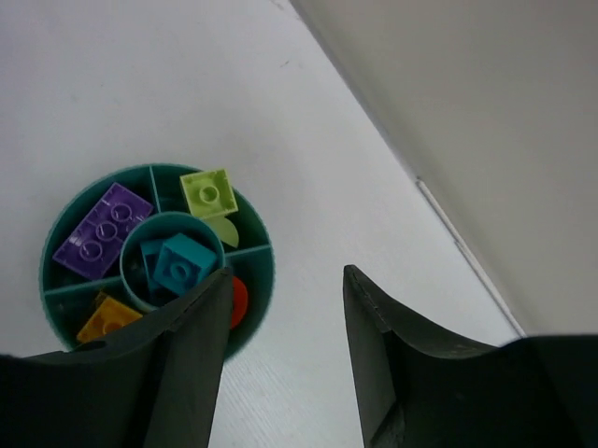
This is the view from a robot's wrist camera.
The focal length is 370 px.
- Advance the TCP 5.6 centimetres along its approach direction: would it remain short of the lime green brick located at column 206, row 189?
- Yes.
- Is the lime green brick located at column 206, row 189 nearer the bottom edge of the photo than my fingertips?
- No.
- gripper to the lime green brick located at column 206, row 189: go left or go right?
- Left.
